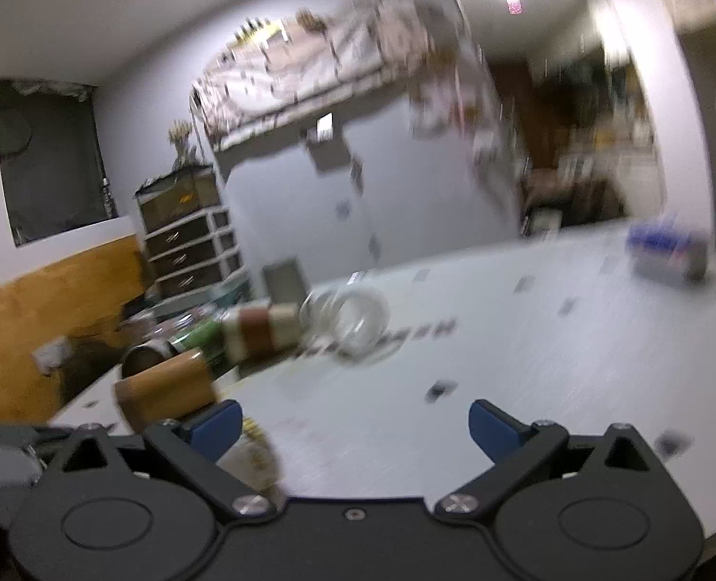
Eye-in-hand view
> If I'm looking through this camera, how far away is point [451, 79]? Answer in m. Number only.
1.13
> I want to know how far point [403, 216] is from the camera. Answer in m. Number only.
1.34
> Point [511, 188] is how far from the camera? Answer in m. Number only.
1.23
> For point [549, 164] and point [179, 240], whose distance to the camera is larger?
point [549, 164]
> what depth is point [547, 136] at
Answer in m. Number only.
2.90
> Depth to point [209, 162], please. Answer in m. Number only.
1.36
